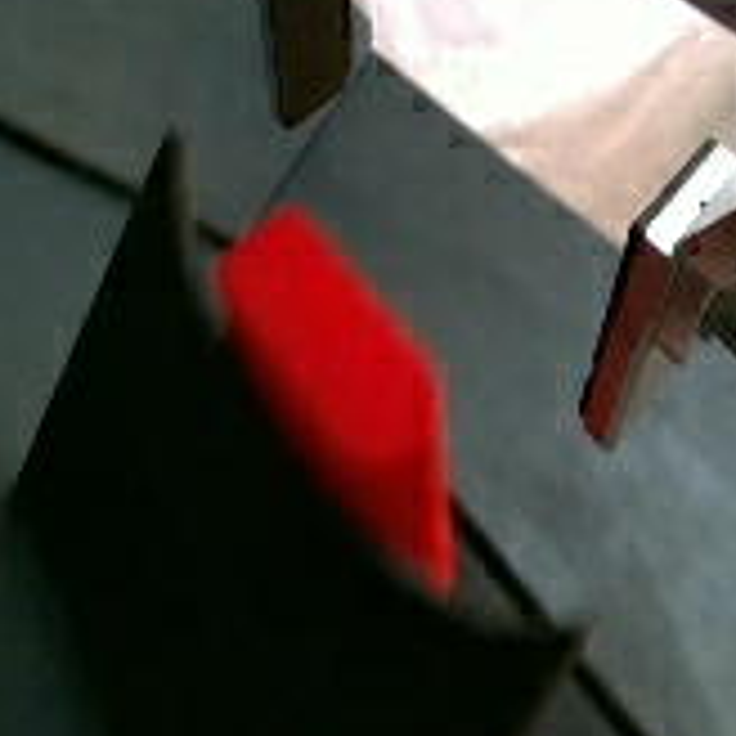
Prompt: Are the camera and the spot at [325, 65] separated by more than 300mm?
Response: No

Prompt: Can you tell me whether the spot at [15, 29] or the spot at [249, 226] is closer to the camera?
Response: The spot at [15, 29]

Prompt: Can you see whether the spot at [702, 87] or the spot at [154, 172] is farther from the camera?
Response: The spot at [702, 87]

